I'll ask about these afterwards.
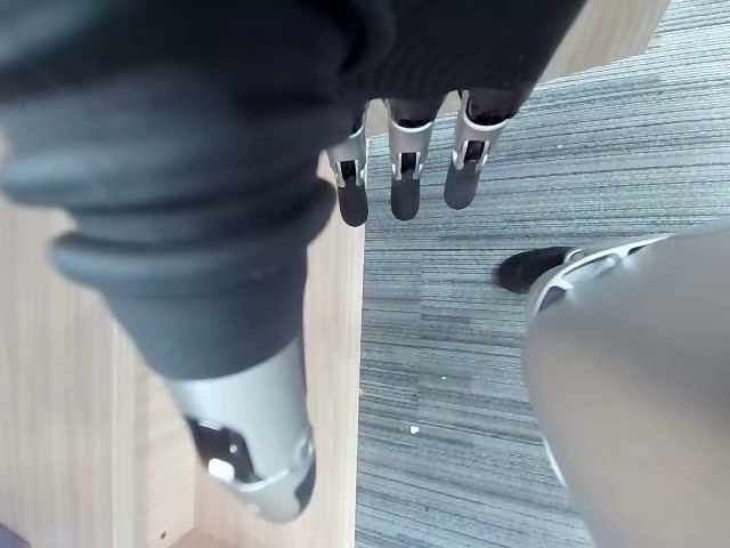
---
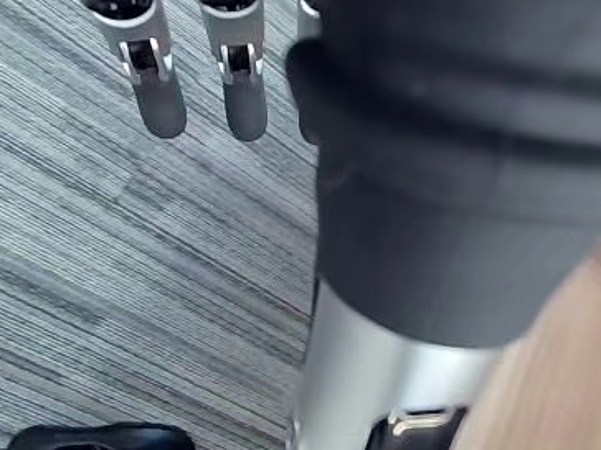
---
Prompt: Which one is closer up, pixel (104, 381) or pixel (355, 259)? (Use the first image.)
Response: pixel (104, 381)

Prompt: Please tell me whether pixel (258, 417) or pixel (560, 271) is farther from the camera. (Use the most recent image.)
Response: pixel (258, 417)

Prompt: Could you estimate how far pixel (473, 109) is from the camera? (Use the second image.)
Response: approximately 51 millimeters

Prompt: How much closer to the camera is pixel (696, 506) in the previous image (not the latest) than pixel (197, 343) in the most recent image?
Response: 484 millimeters

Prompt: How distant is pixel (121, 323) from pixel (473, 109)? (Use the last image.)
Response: approximately 580 millimeters

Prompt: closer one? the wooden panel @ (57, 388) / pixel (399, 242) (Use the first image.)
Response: the wooden panel @ (57, 388)

